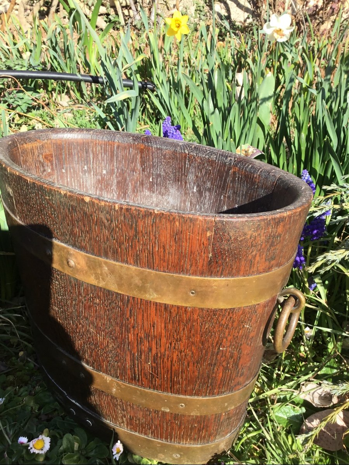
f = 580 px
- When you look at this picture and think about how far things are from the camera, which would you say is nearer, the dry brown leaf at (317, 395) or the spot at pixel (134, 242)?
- the spot at pixel (134, 242)
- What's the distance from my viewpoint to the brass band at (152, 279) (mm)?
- 664 mm
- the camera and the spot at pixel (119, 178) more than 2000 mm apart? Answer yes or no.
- no
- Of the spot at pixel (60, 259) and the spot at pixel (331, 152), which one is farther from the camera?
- the spot at pixel (331, 152)
